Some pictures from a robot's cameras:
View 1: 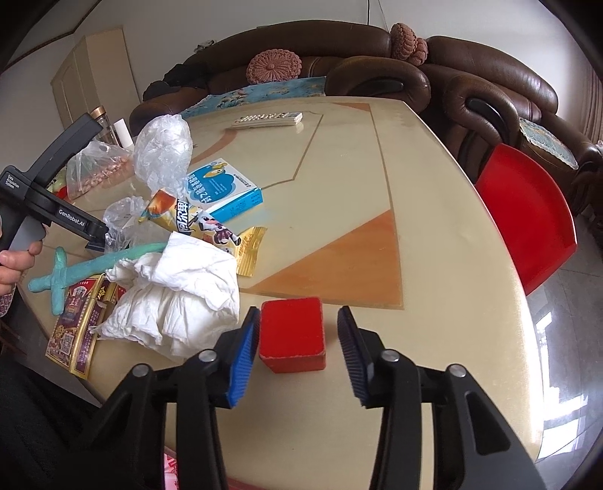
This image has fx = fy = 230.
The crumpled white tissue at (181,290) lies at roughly 12cm from the camera.
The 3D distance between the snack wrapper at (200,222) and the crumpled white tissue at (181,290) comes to 6cm.
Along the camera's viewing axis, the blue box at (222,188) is 20cm out.
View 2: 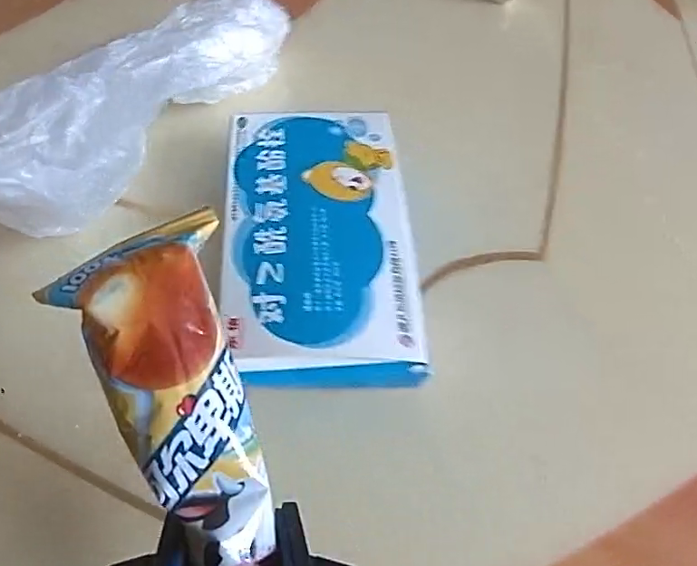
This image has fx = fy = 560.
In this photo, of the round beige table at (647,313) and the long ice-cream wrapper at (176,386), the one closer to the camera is the long ice-cream wrapper.
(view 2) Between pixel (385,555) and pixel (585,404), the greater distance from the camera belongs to pixel (585,404).
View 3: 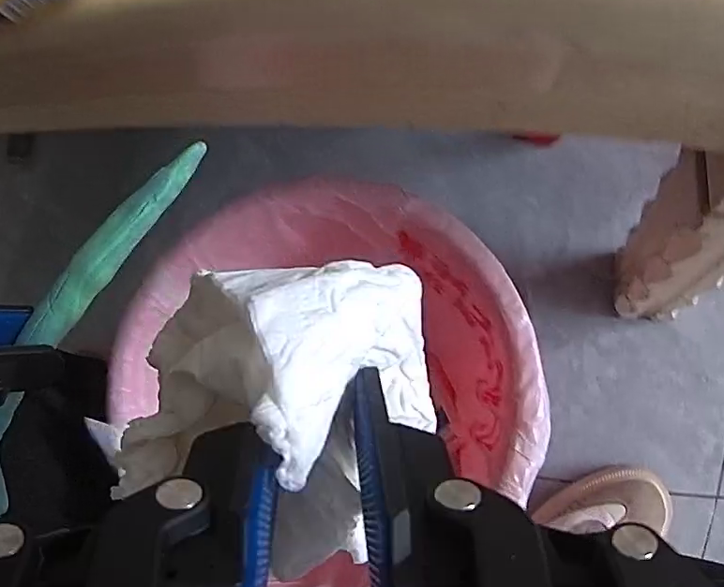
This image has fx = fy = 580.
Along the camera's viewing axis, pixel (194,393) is 12cm out.
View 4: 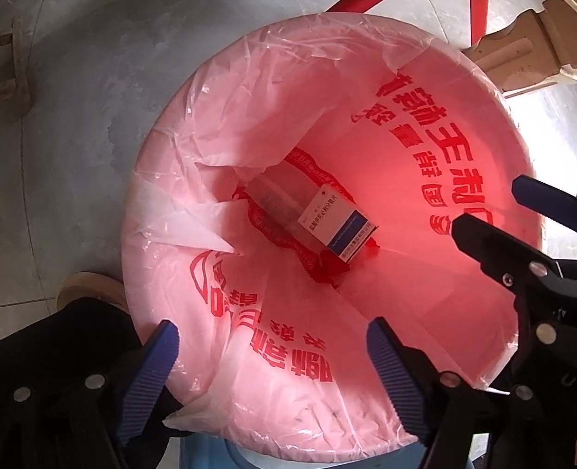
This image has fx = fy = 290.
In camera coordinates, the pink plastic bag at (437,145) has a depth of 20cm.
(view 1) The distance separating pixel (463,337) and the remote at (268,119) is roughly 44cm.
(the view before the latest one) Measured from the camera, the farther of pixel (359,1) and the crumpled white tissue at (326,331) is pixel (359,1).
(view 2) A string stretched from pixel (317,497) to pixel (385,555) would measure 3cm.
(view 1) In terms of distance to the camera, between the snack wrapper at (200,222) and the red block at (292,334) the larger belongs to the snack wrapper.
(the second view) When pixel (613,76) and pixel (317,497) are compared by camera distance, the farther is pixel (613,76).
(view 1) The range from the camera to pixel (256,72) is 114cm.
